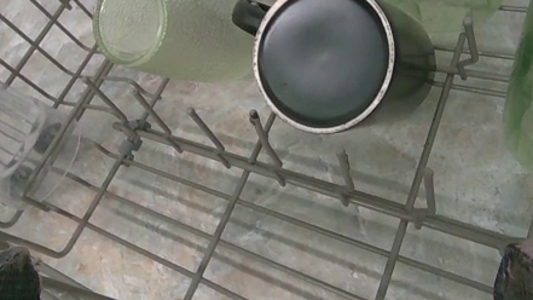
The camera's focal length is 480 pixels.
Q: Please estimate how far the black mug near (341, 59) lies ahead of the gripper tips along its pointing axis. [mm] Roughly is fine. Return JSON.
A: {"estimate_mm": 158}
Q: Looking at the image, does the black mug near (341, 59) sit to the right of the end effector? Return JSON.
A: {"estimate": true}
